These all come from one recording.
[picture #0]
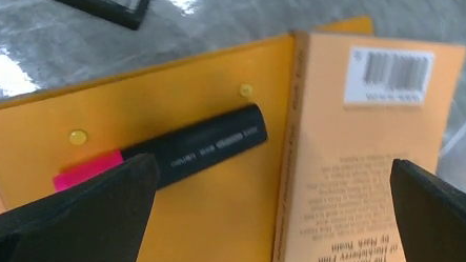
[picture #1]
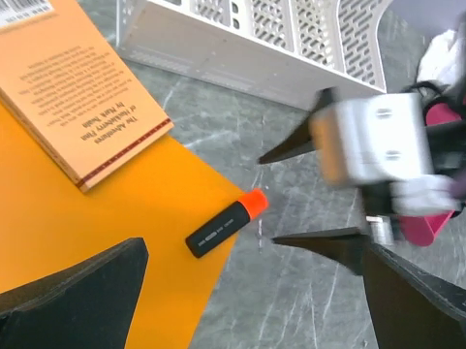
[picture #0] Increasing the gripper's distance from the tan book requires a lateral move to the left.
